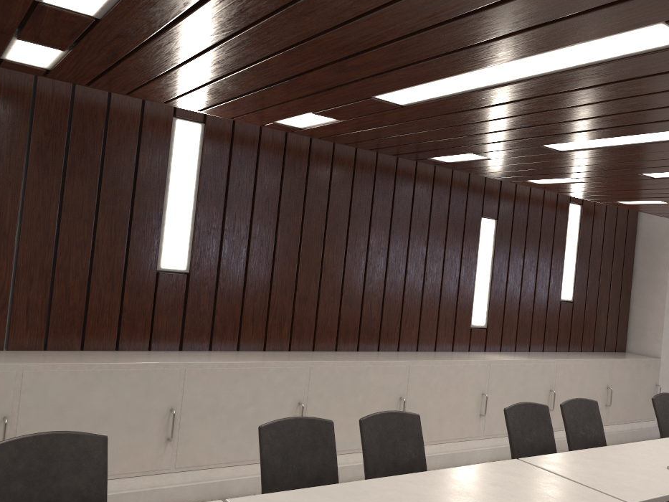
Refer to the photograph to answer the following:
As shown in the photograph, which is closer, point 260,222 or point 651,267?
point 260,222

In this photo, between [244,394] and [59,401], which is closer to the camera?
[59,401]

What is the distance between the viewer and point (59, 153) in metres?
3.96

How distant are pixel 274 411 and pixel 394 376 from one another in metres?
1.07

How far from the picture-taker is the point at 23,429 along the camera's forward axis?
3.54 m

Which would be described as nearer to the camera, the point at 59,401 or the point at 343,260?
the point at 59,401

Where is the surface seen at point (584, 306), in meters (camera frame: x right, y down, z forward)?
(2.77, 0.62, 7.04)

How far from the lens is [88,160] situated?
13.3 ft

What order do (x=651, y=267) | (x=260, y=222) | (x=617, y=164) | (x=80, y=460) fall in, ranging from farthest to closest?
(x=651, y=267) > (x=260, y=222) > (x=617, y=164) > (x=80, y=460)

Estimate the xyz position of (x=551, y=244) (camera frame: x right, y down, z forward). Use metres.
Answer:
(2.27, -0.07, 6.67)

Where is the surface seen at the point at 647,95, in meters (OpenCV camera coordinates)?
(1.33, -0.66, 2.68)

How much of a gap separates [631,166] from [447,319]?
7.33 feet

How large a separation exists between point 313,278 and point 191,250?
1034mm

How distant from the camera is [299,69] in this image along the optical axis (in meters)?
2.81

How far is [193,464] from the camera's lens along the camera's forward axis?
4.11 meters

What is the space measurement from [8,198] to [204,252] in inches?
50.8

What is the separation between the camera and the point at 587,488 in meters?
2.70

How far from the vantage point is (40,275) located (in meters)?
3.93

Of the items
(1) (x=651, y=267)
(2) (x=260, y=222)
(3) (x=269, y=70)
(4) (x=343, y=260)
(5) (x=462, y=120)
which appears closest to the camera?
(3) (x=269, y=70)

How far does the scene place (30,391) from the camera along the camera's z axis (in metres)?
3.55

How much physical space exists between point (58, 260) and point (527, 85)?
2.95 meters

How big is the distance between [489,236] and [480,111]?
10.1 feet

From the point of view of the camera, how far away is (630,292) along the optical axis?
24.7ft
